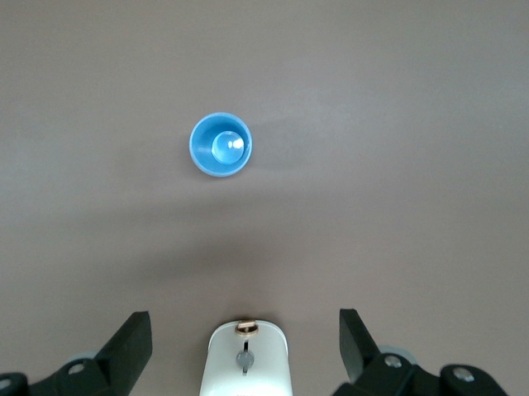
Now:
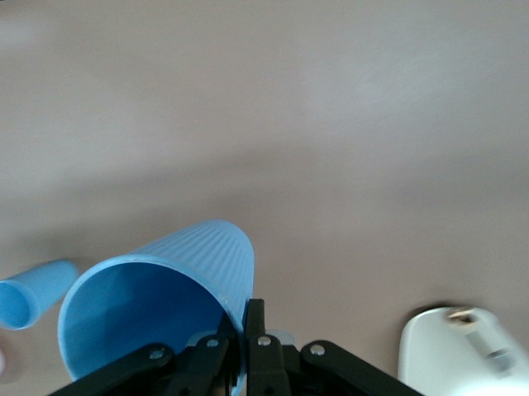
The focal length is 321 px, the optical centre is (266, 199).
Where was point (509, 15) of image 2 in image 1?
[272, 77]
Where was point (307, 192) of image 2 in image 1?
[117, 213]
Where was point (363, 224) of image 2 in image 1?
[168, 243]
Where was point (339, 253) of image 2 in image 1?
[148, 270]
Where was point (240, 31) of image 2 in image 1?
[56, 68]
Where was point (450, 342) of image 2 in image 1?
[226, 349]
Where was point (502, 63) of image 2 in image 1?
[271, 113]
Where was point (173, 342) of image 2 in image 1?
moved
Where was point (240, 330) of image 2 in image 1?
on the gripper
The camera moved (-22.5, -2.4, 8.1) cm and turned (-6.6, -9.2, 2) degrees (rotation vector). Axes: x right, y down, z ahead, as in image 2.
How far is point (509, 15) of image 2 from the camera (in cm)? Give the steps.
Match in image 1: (272, 77)
Lens distortion: small
Corrected for the turn = (272, 77) rotated by (6.6, 9.2, -2) degrees = (321, 29)
Parallax in x = 321 - 509 = -188 px
Pixels from centre = 321 - 266 = 55 px
Depth = (focal length * move right - pixels from centre * move ahead) / parallax = (321 * (-22.5) - 55 * 8.1) / (-188) = (-7222.5 - 445.5) / (-188) = -7668 / (-188) = 40.8 cm
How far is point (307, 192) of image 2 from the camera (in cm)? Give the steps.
Match in image 1: (117, 213)
Lens distortion: small
Corrected for the turn = (117, 213) rotated by (6.6, 9.2, -2) degrees = (176, 180)
Parallax in x = 176 - 307 = -131 px
Pixels from centre = 176 - 266 = -90 px
Depth = (focal length * move right - pixels from centre * move ahead) / parallax = (321 * (-22.5) - (-90) * 8.1) / (-131) = (-7222.5 - (-729)) / (-131) = -6493.5 / (-131) = 49.6 cm
